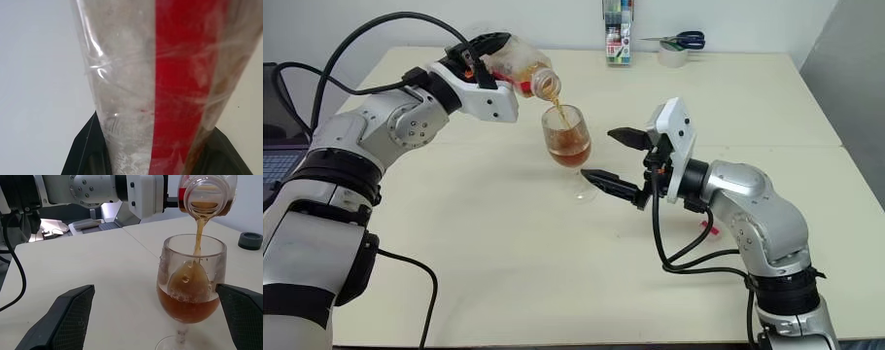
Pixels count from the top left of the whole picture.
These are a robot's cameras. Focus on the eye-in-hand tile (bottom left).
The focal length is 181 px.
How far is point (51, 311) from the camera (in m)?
0.069
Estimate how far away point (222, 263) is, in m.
0.169
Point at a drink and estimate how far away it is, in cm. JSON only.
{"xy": [188, 305], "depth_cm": 17.3}
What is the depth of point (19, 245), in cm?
56.4
